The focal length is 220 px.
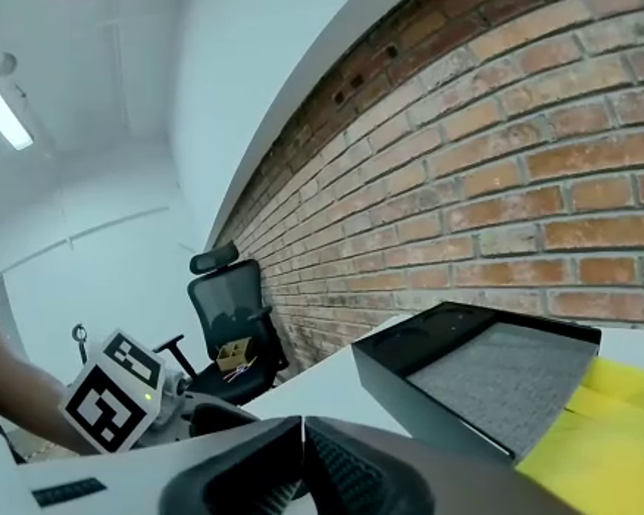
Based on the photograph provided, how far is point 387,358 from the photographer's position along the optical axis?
0.248 m

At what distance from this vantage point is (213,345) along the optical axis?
1.216 m

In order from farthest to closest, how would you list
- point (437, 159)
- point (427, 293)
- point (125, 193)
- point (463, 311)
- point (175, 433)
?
point (125, 193), point (427, 293), point (437, 159), point (463, 311), point (175, 433)

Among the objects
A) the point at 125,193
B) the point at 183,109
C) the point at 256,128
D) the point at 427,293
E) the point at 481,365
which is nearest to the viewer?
the point at 481,365

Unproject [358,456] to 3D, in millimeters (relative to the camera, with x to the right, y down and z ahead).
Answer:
(14, 69, 58)

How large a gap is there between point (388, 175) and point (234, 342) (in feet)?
3.838

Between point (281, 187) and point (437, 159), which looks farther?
point (281, 187)

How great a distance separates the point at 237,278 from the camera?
1.310 m

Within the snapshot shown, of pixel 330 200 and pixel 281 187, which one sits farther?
pixel 281 187

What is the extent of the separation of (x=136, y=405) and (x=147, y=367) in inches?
2.09

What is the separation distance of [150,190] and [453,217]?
2978 mm

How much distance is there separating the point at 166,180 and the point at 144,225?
623 millimetres

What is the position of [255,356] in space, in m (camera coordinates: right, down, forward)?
(-0.373, 0.545, 1.113)

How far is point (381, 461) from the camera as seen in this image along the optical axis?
0.055 m

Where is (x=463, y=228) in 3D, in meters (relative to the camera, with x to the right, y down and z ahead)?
(0.283, -0.066, 0.415)

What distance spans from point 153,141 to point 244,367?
9.762 ft

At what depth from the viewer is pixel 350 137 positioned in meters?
0.585

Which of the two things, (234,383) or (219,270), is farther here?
(219,270)

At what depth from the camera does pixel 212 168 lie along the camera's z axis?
3.850 feet

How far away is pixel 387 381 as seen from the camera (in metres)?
0.223

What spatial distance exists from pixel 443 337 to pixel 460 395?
10.2cm

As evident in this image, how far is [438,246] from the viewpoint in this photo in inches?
18.38

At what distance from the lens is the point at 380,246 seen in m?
0.599
